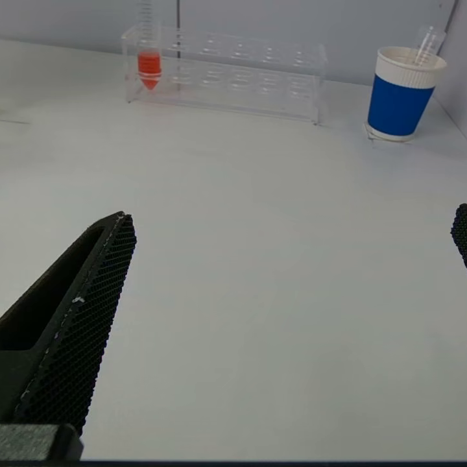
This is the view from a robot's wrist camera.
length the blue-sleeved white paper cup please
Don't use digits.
eleven centimetres
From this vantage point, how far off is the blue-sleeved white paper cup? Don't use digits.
forty-five centimetres
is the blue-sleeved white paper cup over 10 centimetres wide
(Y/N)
N
